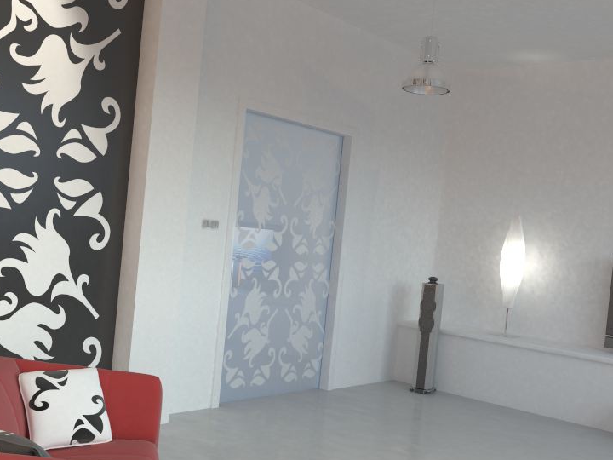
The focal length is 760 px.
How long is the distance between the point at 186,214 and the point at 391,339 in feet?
11.0

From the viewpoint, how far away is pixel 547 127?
790 centimetres

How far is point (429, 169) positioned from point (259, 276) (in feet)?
9.08

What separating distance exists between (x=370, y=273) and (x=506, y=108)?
2363 millimetres

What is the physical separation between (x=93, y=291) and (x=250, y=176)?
1.81 m

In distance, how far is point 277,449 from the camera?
516cm

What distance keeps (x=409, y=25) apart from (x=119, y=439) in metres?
4.80

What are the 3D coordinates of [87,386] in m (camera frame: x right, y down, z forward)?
(-1.08, 0.77, 3.69)

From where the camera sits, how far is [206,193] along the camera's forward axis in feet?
19.6

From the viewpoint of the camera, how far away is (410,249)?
8263 millimetres

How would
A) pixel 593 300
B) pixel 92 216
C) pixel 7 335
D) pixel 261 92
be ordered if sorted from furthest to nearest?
pixel 593 300
pixel 261 92
pixel 92 216
pixel 7 335

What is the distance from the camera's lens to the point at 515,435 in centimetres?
620

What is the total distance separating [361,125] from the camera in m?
7.43

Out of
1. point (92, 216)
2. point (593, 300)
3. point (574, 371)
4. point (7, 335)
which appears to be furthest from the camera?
point (593, 300)

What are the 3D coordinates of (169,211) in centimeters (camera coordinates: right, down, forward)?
(-99, -13, 544)

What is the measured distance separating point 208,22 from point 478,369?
13.9 feet

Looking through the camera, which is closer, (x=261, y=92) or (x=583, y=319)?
(x=261, y=92)

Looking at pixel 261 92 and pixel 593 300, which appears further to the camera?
pixel 593 300

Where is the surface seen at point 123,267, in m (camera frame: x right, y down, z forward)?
(-1.30, 0.27, 5.37)

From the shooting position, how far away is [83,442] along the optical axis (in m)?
3.57

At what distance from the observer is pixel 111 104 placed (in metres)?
5.25

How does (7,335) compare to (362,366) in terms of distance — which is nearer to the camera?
(7,335)

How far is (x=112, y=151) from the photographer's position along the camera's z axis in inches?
208
